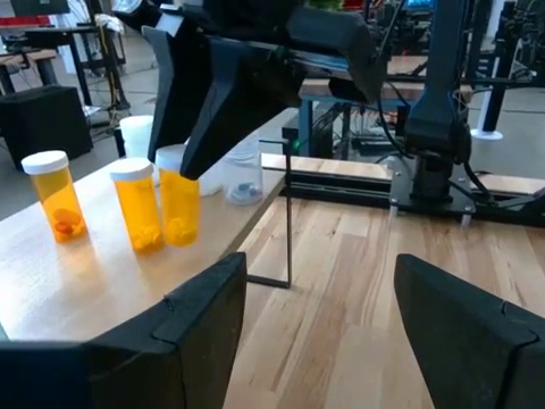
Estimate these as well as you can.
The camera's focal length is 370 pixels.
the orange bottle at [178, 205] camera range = 0.247 meters
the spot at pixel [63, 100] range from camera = 3.030 meters
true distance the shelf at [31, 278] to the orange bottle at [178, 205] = 0.102 meters
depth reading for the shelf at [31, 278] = 0.239 meters
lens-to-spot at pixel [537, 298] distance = 0.391 meters
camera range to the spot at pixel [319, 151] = 2.079 meters
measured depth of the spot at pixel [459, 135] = 0.500 meters
